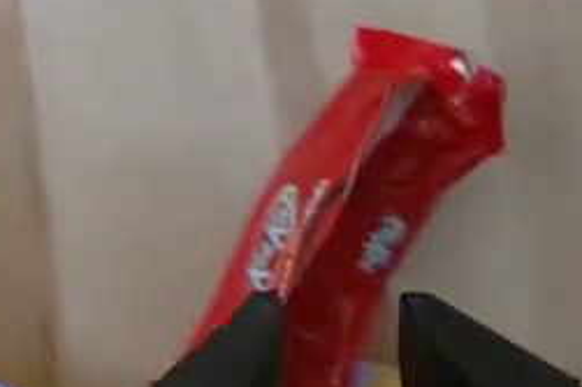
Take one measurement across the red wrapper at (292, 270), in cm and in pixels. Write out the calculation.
Actual span ≈ 2.6 cm
Edge pixels: (239, 243), (375, 312)
Span in pixels = √((375 − 239)² + (312 − 243)²) = 153 px
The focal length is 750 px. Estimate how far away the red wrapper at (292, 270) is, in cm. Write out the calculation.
Distance from the camera = focal length × actual span ÷ span in pixels = 750 × 2.6 ÷ 153 = 12.7 cm
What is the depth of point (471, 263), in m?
0.150
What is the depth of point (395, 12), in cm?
14.8
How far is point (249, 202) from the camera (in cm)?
14.2
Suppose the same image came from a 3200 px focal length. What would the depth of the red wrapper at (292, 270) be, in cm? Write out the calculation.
Distance from the camera = focal length × actual span ÷ span in pixels = 3200 × 2.6 ÷ 153 = 54.4 cm
